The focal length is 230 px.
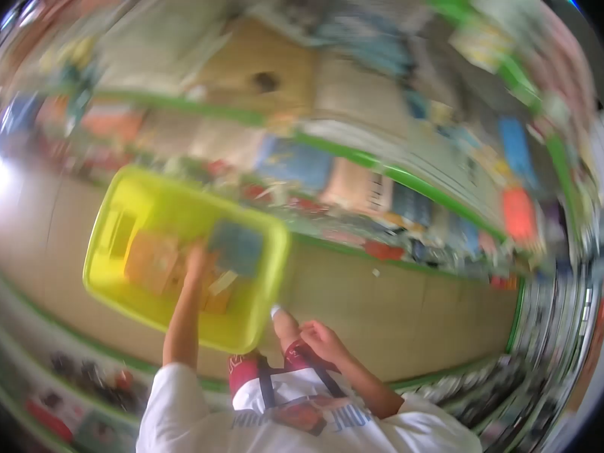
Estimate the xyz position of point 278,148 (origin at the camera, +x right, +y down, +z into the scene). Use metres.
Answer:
(-0.058, -0.192, 0.546)

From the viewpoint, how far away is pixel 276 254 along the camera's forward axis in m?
0.633

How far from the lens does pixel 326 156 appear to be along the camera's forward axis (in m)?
0.574

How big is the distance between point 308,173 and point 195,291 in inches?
15.61

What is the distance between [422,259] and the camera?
1.150 m

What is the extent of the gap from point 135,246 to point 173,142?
1.360 ft

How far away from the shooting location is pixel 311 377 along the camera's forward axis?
1.774ft

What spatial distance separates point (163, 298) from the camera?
2.227ft

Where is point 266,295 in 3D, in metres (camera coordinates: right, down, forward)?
(-0.093, 0.184, 0.594)

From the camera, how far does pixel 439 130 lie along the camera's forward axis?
483 millimetres

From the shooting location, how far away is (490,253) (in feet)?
3.230

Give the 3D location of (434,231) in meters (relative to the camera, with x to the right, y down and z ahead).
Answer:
(0.493, 0.023, 0.754)

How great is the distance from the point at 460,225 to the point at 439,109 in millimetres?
573

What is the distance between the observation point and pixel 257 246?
2.466ft

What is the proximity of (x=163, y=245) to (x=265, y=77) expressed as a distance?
0.699 meters

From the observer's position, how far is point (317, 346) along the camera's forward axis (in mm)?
475

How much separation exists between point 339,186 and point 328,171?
5.0 cm
